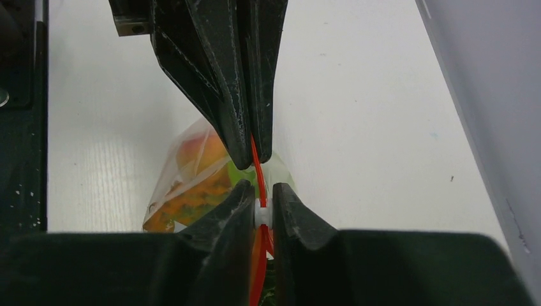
how far away is the spot at (313, 157) from the spot at (450, 109)
I need it in mm. The spot at (450, 109) and the spot at (313, 157) are 324 mm apart.
how far away is the spot at (497, 199) from the spot at (77, 215)
I need it in mm. The spot at (77, 215) and the spot at (497, 199) are 697 mm apart.
how far away is the spot at (404, 213) from the spot at (482, 188)
I need it in mm. The spot at (482, 188) and the spot at (404, 213) are 187 mm apart.
From this vantage point, how far off is the spot at (77, 215), in mm? The distance between the lens and the spot at (77, 215) is 344 mm.
distance from camera to the spot at (497, 199), in mm? The spot at (497, 199) is at a depth of 515 mm.
